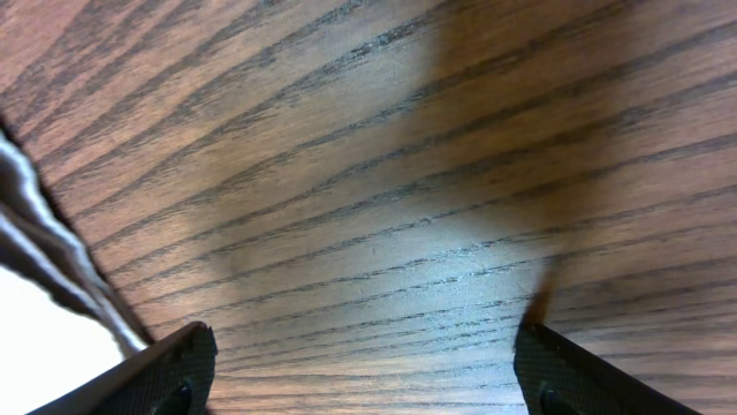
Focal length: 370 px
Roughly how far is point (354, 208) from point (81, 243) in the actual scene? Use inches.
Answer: 3
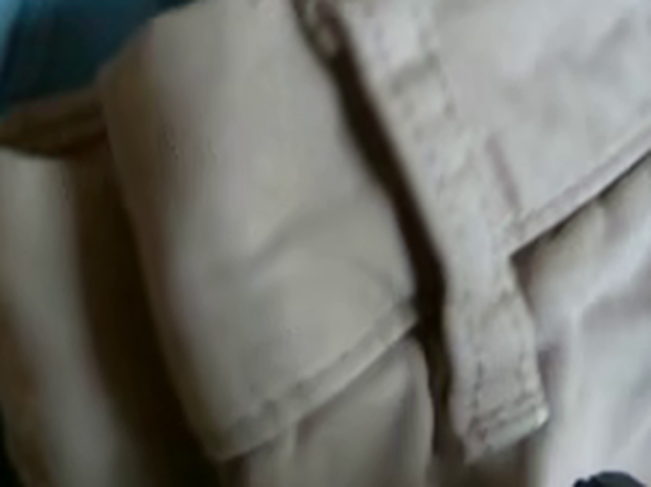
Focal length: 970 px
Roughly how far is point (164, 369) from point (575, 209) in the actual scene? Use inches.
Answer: 2
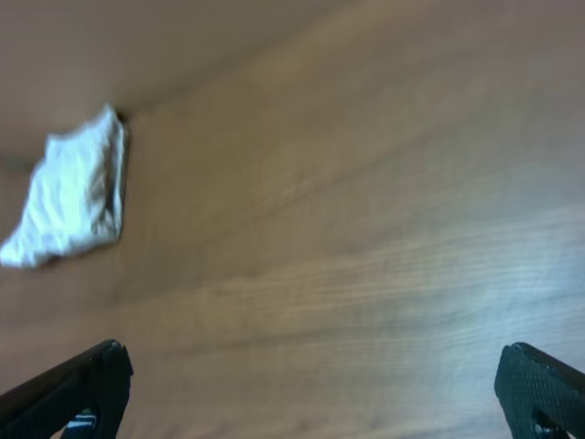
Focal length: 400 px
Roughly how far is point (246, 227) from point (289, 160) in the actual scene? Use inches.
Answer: 4
